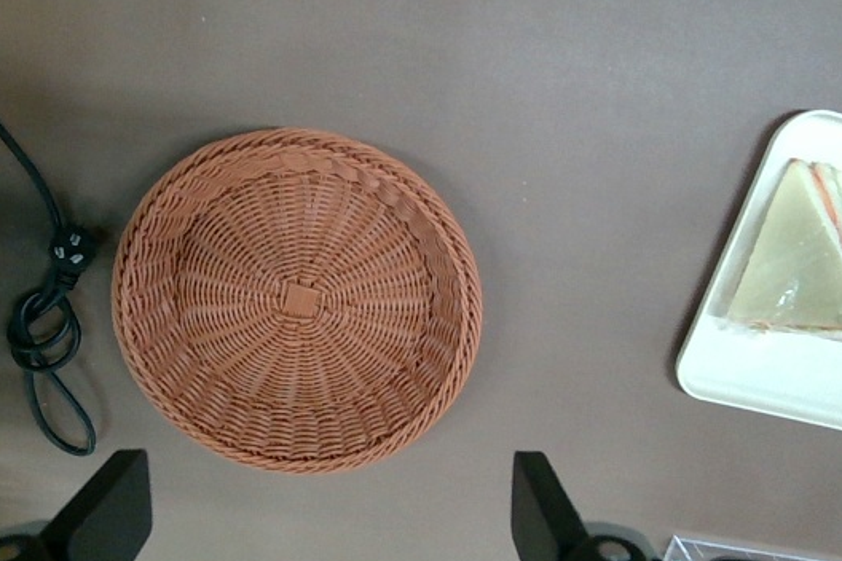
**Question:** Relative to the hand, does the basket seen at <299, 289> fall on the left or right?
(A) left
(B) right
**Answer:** A

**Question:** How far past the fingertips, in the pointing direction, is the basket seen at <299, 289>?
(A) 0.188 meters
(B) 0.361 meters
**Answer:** B

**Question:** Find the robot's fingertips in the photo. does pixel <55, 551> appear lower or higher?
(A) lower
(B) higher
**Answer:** A

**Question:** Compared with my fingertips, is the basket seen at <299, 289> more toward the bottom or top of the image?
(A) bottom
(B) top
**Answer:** B

